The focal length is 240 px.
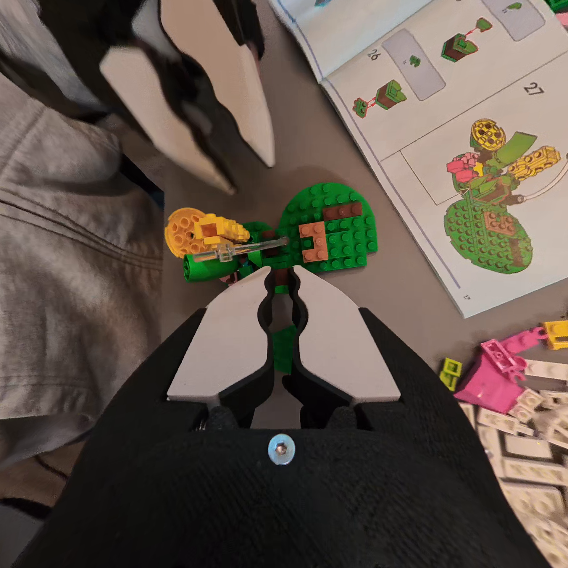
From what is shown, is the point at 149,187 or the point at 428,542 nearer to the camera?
the point at 428,542

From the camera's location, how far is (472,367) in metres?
0.131

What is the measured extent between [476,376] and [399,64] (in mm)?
203

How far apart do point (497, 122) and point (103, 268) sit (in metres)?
0.313

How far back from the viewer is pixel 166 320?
0.664 ft

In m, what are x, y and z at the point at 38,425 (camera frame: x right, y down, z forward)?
(-0.206, 0.119, 0.200)

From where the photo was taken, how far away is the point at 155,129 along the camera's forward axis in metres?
0.140

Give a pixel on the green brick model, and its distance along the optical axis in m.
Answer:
[334,227], 0.153 m

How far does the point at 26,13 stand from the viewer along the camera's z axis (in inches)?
6.94

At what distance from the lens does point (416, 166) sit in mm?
155

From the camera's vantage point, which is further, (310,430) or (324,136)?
(324,136)

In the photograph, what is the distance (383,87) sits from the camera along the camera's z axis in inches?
6.48

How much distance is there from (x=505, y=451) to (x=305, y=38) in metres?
0.291

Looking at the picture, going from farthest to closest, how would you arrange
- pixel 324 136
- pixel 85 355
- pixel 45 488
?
1. pixel 45 488
2. pixel 85 355
3. pixel 324 136

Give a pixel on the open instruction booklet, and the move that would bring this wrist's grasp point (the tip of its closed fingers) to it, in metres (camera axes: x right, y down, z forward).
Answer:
(460,123), offset (0.112, -0.092, 0.006)

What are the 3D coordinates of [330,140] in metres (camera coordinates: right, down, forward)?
(0.035, -0.106, 0.176)

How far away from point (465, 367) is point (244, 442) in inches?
5.57

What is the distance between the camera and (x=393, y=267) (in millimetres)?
154

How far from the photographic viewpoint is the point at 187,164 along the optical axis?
148 millimetres
